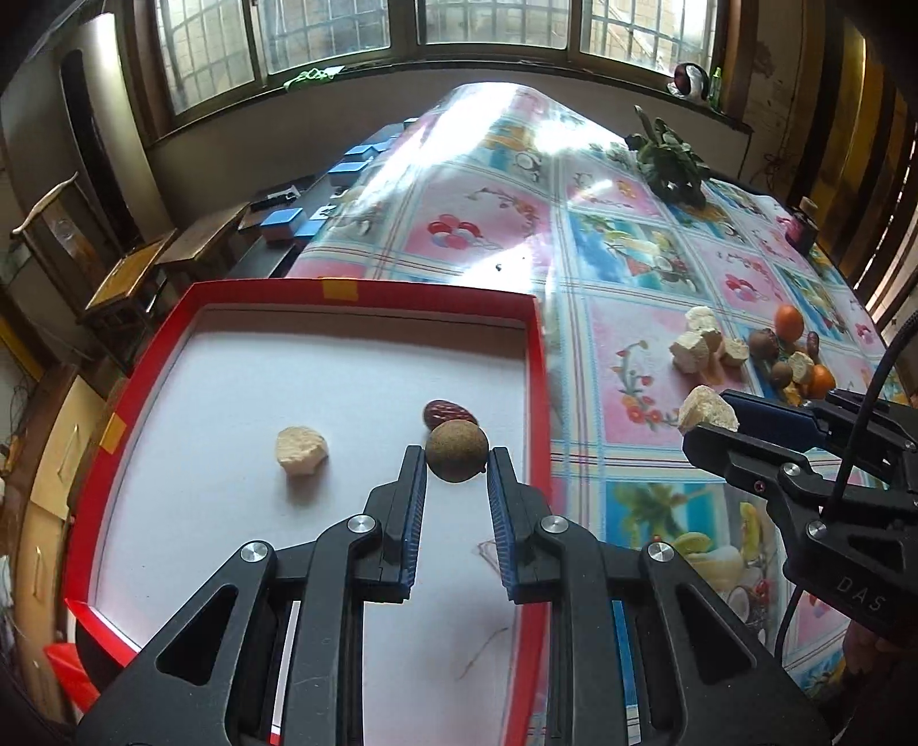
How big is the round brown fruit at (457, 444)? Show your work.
True size ≈ 2.1 cm
Edge pixels: (457, 419), (457, 482)
Size in the image = 482 − 419 = 63 px
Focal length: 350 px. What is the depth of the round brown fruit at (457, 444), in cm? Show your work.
Depth = focal length × true size / size in the image = 350 × 2.1 / 63 = 11.7 cm
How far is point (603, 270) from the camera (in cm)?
27.6
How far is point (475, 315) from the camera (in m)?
0.224
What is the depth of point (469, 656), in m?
0.119
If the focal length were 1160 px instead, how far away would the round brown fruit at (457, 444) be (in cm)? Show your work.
Depth = focal length × true size / size in the image = 1160 × 2.1 / 63 = 38.7 cm
